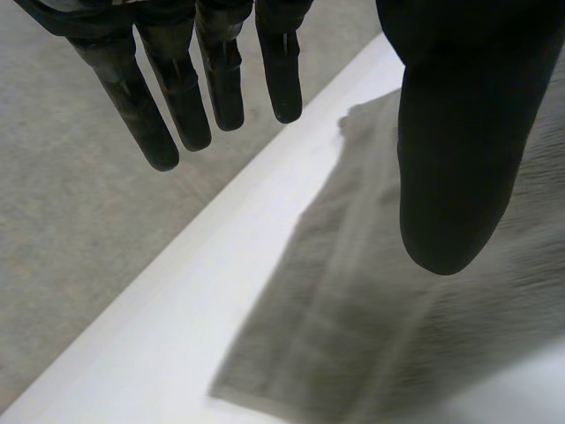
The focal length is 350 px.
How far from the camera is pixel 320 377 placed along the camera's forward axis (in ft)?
0.74

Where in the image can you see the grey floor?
(71, 194)

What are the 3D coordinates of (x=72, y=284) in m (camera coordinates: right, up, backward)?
(-0.377, -0.125, -0.616)

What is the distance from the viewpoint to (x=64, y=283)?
0.61m

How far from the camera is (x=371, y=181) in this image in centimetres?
36.2

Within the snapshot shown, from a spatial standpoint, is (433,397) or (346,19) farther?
(346,19)

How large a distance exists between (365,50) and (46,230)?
798 mm

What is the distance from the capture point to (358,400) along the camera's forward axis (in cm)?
19.8

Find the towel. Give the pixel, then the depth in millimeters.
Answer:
(371,336), 224 millimeters

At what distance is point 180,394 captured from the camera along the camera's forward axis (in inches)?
11.84

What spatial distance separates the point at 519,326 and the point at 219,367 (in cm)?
22.6

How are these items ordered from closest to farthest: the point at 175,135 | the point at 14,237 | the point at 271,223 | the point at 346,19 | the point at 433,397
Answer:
the point at 433,397 < the point at 271,223 < the point at 14,237 < the point at 175,135 < the point at 346,19

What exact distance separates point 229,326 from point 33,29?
1.931 ft

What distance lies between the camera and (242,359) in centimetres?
28.6

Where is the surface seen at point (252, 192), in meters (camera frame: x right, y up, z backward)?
(-0.054, 0.039, -0.597)

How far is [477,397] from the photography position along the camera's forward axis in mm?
165

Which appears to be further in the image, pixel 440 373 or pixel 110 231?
pixel 110 231

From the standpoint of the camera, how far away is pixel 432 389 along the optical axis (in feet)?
0.59

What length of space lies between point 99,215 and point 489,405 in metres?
0.64
